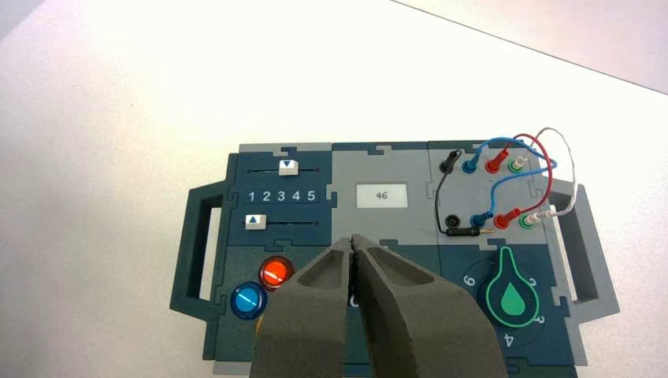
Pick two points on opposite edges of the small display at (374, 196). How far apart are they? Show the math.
True span ≈ 4.9 cm
Edges: (356, 196), (406, 196)
Span in pixels = 406 - 356 = 50 px
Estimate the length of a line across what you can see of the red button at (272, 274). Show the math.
True span ≈ 3.1 cm
Edges: (262, 285), (287, 259)
Span in pixels = √((287 - 262)² + (285 - 259)²) = 36 px
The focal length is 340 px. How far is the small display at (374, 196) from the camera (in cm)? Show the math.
Depth = focal length · true span / span in pixels = 340 · 4.9 / 50 = 33.3 cm
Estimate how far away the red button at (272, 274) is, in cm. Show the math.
Depth = focal length · true span / span in pixels = 340 · 3.1 / 36 = 29.3 cm
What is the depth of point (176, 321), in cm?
38.0
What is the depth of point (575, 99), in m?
0.454
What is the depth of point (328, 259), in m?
0.107
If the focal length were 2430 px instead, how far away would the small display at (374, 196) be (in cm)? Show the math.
Depth = focal length · true span / span in pixels = 2430 · 4.9 / 50 = 238.1 cm
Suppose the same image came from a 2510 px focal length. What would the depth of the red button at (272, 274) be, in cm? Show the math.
Depth = focal length · true span / span in pixels = 2510 · 3.1 / 36 = 216.1 cm
